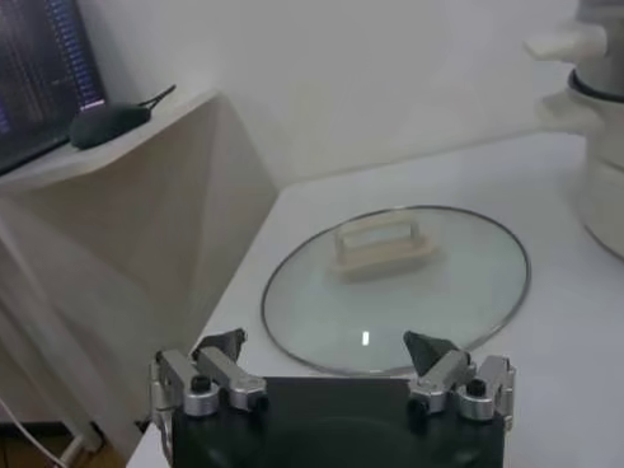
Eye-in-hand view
Identify whichever of the spot at 583,308 and the spot at 299,141 lies farther from the camera.
Answer: spot at 299,141
